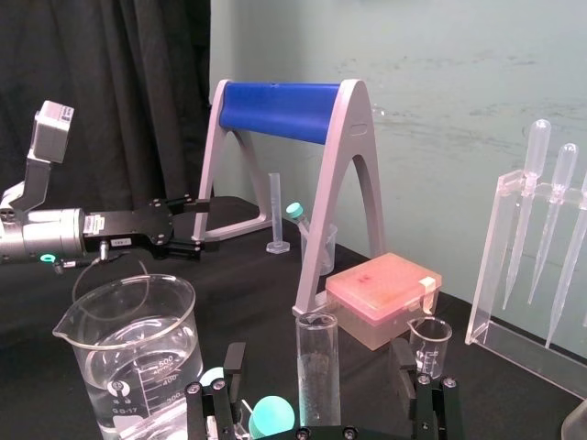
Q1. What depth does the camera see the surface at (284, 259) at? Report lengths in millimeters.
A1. 591 millimeters.

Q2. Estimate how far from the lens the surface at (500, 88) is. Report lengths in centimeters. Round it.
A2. 62 centimeters.

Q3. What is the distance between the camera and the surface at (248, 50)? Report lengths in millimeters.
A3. 1175 millimeters.

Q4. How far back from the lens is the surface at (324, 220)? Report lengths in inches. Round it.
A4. 16 inches.

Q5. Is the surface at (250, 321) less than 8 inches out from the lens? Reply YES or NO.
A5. NO.

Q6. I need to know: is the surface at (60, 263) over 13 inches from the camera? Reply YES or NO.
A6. YES.

